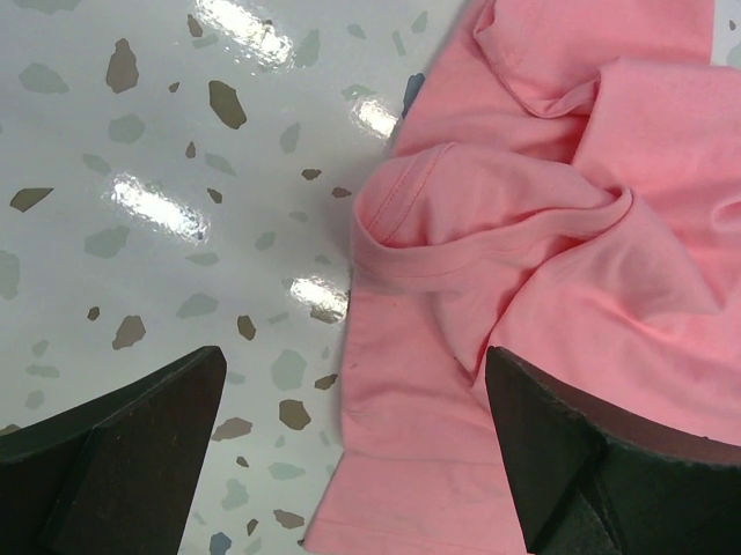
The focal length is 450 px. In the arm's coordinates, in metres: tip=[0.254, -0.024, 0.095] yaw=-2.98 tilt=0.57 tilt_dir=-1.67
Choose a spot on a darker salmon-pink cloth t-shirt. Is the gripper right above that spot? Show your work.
Darker salmon-pink cloth t-shirt: pixel (549, 216)
Spot straight below the gripper: (332, 281)
Error right in the image ≈ 0.095 m
Error up in the image ≈ 0.036 m
Image right, in the arm's axes = (cos(yaw), sin(yaw)) = (cos(-2.98), sin(-2.98)) = (-0.987, -0.161)
Image up, in the arm's axes = (-sin(yaw), cos(yaw)) = (0.161, -0.987)
Move = error right × image right + error up × image up = 0.095 × (-0.987, -0.161) + 0.036 × (0.161, -0.987) = (-0.088, -0.051) m
Goal = tip + move = (0.254, -0.024) + (-0.088, -0.051) = (0.166, -0.075) m
Length of the move = √((-0.088)² + (-0.051)²) = 0.102 m
Lined up (within 0.02 m)? 0.102 ≥ 0.02, so no
